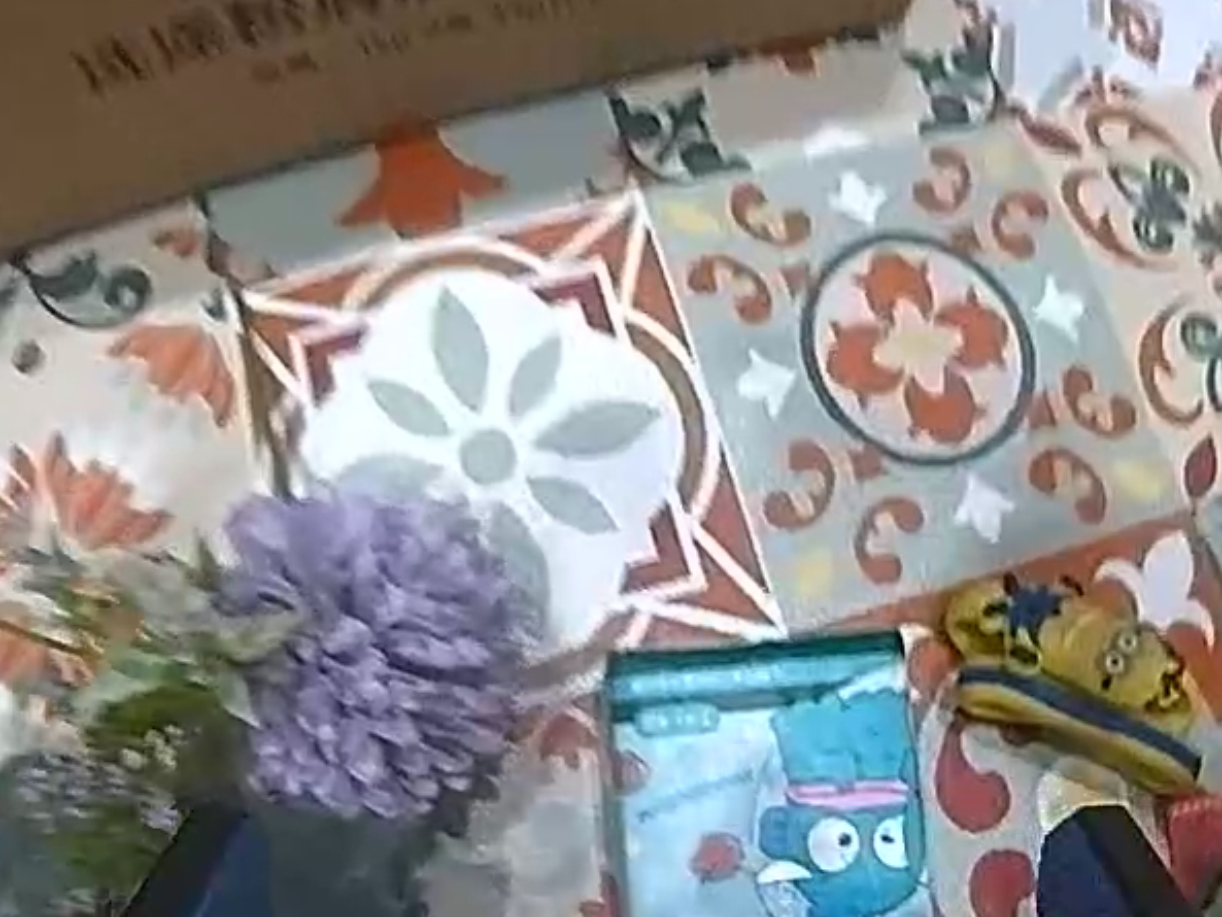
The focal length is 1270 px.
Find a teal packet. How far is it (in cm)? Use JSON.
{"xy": [769, 773], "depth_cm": 20.5}
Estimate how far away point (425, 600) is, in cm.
18.9
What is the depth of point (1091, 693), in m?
0.216
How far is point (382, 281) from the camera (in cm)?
25.8
